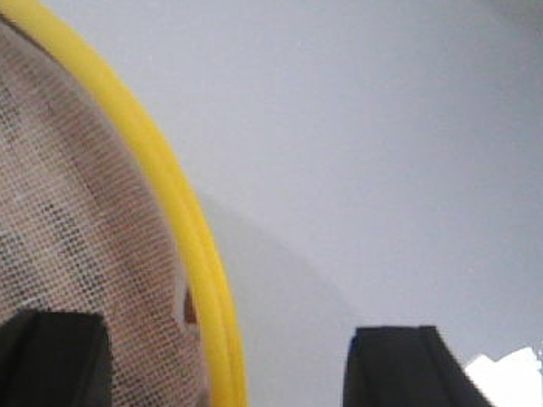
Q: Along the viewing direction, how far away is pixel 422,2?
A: 29.6 cm.
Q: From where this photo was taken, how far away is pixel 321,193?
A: 27.7 cm.
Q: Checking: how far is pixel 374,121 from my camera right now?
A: 28.5 cm.
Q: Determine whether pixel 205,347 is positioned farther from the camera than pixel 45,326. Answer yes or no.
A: Yes.
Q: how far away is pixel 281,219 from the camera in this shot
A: 27.4 cm.
